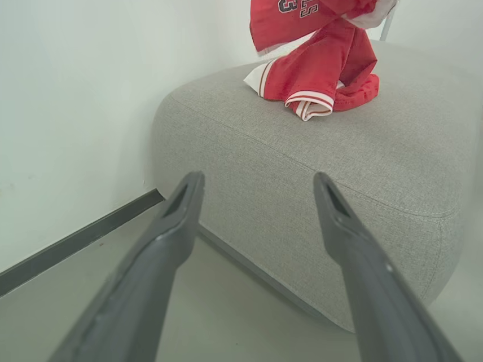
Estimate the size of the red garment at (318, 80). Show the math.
True size ≈ 16.2 cm
Edges: (284, 101), (371, 48)
Apparent size = √((371 - 284)² + (101 - 48)²) = 102 px
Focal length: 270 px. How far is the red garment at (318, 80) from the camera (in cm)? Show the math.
Distance from the camera = focal length × true size / apparent size = 270 × 16.2 / 102 = 42.9 cm
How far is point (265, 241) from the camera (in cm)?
45.1
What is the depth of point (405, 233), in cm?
33.7
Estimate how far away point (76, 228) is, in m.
0.57
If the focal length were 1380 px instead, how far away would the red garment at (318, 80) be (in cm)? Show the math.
Distance from the camera = focal length × true size / apparent size = 1380 × 16.2 / 102 = 219.2 cm
